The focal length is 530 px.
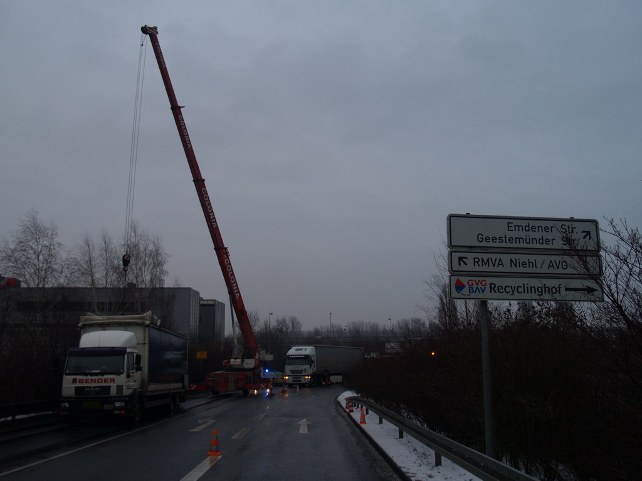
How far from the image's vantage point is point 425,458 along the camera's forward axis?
33.7 ft

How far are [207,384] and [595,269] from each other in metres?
30.9

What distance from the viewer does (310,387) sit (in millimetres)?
52938

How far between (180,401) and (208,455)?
49.8ft

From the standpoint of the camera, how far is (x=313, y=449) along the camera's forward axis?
497 inches

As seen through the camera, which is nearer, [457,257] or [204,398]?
[457,257]

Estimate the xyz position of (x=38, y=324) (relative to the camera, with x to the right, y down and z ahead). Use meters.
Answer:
(-15.72, 4.69, 29.69)

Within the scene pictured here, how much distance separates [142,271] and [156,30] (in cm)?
1961

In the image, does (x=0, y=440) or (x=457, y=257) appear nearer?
(x=457, y=257)

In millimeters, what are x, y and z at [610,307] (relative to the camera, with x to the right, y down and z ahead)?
(3011, 700, 5539)

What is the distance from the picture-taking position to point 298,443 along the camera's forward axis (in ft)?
44.5

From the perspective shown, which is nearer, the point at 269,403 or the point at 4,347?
the point at 4,347

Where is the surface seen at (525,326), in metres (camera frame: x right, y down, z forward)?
(3.31, 1.39, 8.63)

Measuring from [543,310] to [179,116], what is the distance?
2736cm

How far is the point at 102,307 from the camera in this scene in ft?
156

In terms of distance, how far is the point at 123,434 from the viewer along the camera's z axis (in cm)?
1547

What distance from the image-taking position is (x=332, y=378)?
5712 centimetres

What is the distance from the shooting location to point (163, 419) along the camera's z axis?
2041cm

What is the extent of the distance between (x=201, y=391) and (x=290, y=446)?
2937cm

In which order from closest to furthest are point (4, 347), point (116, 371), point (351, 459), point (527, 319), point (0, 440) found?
1. point (527, 319)
2. point (351, 459)
3. point (0, 440)
4. point (116, 371)
5. point (4, 347)

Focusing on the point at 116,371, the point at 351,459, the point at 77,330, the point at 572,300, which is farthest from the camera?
the point at 77,330

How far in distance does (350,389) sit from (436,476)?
33.8 meters

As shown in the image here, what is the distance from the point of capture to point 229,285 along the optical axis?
1280 inches
